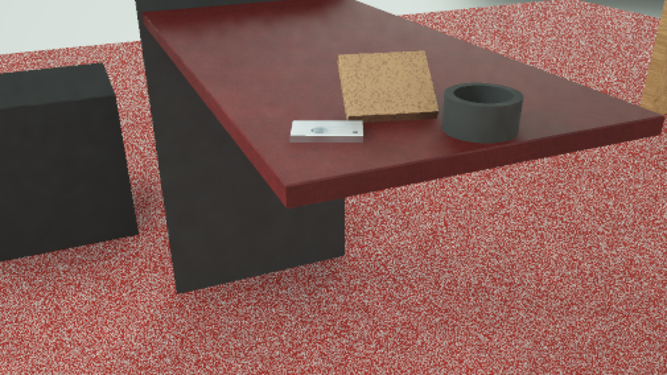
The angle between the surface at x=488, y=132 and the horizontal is 90°.
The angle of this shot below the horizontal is 26°.
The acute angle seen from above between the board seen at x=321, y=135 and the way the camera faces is 89°.
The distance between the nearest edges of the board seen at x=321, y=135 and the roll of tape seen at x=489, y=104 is 10.5 centimetres.
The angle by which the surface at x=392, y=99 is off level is 35°.
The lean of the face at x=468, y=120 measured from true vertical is 0°.
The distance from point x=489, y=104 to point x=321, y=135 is 21.0 centimetres.
